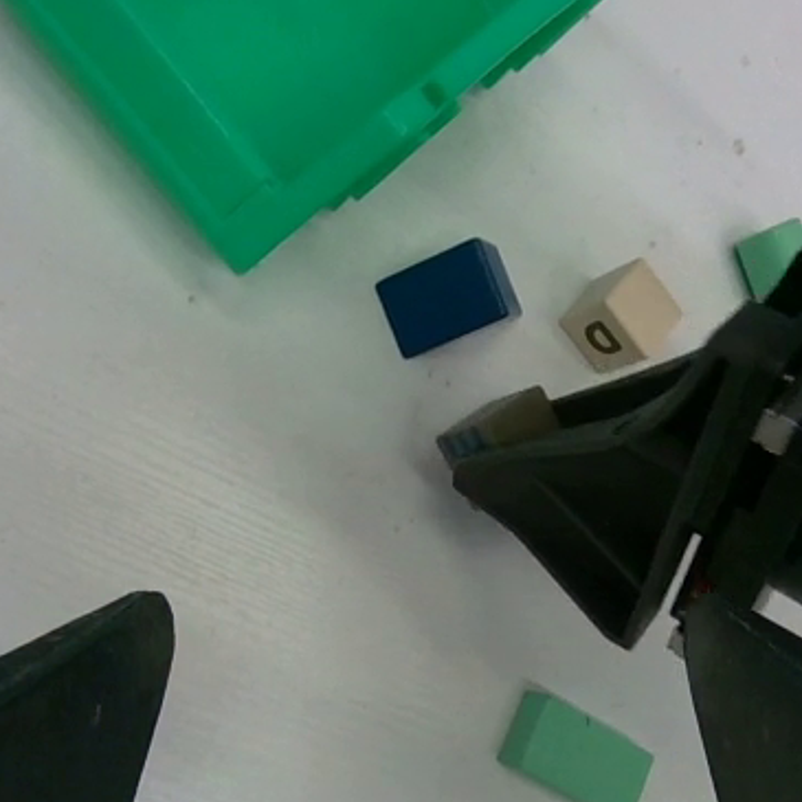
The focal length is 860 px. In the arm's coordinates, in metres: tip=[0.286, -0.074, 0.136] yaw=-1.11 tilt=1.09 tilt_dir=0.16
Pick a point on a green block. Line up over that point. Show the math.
Green block: pixel (557, 745)
Going straight down, the gripper lands at: (219, 654)
Gap right in the picture ≈ 0.121 m
Gap up in the picture ≈ -0.033 m
Picture right, in the arm's axes = (cos(yaw), sin(yaw)) = (cos(-1.11), sin(-1.11)) = (0.445, -0.896)
Picture up, in the arm's axes = (-sin(yaw), cos(yaw)) = (0.896, 0.445)
Move = gap right * picture right + gap up * picture up = 0.121 * (0.445, -0.896) + (-0.033) * (0.896, 0.445) = (0.024, -0.123) m
New position = tip + move = (0.286, -0.074) + (0.024, -0.123) = (0.310, -0.197) m
Distance to move = sqrt(0.024^2 + (-0.123)^2) = 0.125 m
Lined up to begin with (within 0.02 m)? 0.125 >= 0.02, so no
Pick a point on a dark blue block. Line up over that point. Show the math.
Dark blue block: pixel (449, 295)
Going straight down, the gripper lands at: (219, 654)
Gap right in the picture ≈ 0.069 m
Gap up in the picture ≈ 0.123 m
Picture right, in the arm's axes = (cos(yaw), sin(yaw)) = (cos(-1.11), sin(-1.11)) = (0.445, -0.896)
Picture up, in the arm's axes = (-sin(yaw), cos(yaw)) = (0.896, 0.445)
Move = gap right * picture right + gap up * picture up = 0.069 * (0.445, -0.896) + 0.123 * (0.896, 0.445) = (0.141, -0.007) m
New position = tip + move = (0.286, -0.074) + (0.141, -0.007) = (0.427, -0.081) m
Distance to move = sqrt(0.141^2 + (-0.007)^2) = 0.141 m
Lined up to begin with (within 0.02 m)? 0.141 >= 0.02, so no
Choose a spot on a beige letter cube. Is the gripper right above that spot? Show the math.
Beige letter cube: pixel (620, 324)
Going straight down, the gripper lands at: (219, 654)
Gap right in the picture ≈ 0.139 m
Gap up in the picture ≈ 0.124 m
Picture right, in the arm's axes = (cos(yaw), sin(yaw)) = (cos(-1.11), sin(-1.11)) = (0.445, -0.896)
Picture up, in the arm's axes = (-sin(yaw), cos(yaw)) = (0.896, 0.445)
Move = gap right * picture right + gap up * picture up = 0.139 * (0.445, -0.896) + 0.124 * (0.896, 0.445) = (0.173, -0.069) m
New position = tip + move = (0.286, -0.074) + (0.173, -0.069) = (0.459, -0.143) m
Distance to move = sqrt(0.173^2 + (-0.069)^2) = 0.186 m
Lined up (within 0.02 m)? 0.186 >= 0.02, so no
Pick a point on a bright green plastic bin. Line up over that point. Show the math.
Bright green plastic bin: pixel (269, 97)
Going straight down, the gripper lands at: (219, 654)
Gap right in the picture ≈ 0.005 m
Gap up in the picture ≈ 0.185 m
Picture right, in the arm's axes = (cos(yaw), sin(yaw)) = (cos(-1.11), sin(-1.11)) = (0.445, -0.896)
Picture up, in the arm's axes = (-sin(yaw), cos(yaw)) = (0.896, 0.445)
Move = gap right * picture right + gap up * picture up = 0.005 * (0.445, -0.896) + 0.185 * (0.896, 0.445) = (0.168, 0.078) m
New position = tip + move = (0.286, -0.074) + (0.168, 0.078) = (0.454, 0.004) m
Distance to move = sqrt(0.168^2 + 0.078^2) = 0.185 m
Lined up to begin with (within 0.02 m)? 0.185 >= 0.02, so no
